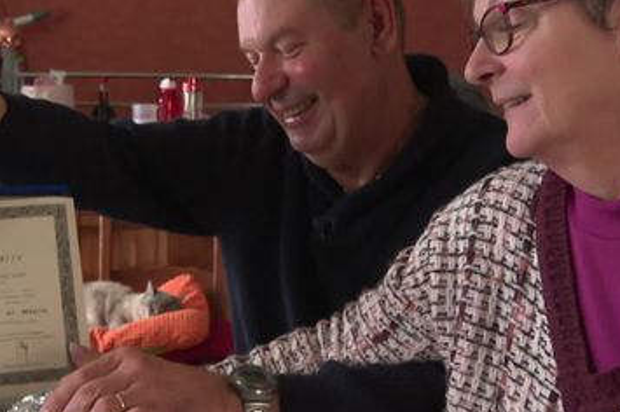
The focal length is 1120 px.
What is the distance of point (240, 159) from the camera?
5.27 ft

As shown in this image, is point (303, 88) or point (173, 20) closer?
point (303, 88)

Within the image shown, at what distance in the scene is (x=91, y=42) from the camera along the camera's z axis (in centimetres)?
383

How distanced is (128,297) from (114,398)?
1.50 m

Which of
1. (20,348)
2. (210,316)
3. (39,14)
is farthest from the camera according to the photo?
(39,14)

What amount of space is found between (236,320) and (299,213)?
0.73ft

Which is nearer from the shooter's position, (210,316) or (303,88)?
(303,88)

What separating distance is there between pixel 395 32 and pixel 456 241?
0.50 m

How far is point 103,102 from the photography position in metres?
3.42

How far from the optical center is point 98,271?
2764mm

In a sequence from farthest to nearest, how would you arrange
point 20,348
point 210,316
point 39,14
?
1. point 39,14
2. point 210,316
3. point 20,348

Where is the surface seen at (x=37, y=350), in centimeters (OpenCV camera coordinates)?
(-26, 14, 107)

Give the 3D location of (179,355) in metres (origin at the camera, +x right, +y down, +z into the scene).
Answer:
(-0.29, 0.33, 2.43)

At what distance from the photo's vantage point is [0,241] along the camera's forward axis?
3.47 ft

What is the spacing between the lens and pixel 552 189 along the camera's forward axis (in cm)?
114

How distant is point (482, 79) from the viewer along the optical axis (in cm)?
109

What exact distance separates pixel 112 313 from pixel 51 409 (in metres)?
1.49

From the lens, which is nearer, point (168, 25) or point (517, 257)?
point (517, 257)

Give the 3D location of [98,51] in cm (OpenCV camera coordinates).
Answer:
(-73, -53, 383)

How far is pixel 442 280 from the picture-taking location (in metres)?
1.16

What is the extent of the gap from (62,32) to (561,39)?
9.96 ft

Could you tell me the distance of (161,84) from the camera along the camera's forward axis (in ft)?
11.7

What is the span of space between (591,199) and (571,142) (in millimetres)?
71
